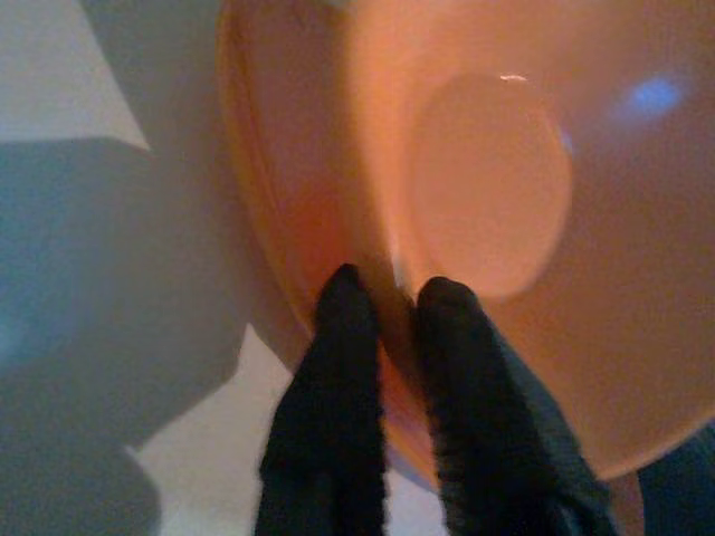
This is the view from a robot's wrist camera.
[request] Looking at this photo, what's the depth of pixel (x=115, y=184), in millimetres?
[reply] Approximately 113 millimetres.
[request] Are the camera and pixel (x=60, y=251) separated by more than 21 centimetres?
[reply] No.
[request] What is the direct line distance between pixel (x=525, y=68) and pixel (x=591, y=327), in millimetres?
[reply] Approximately 94 millimetres.
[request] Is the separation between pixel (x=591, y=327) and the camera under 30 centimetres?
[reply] Yes.
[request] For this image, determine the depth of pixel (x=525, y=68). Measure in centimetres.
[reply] Approximately 15.4 centimetres.
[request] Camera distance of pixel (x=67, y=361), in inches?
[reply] Approximately 3.6 inches.
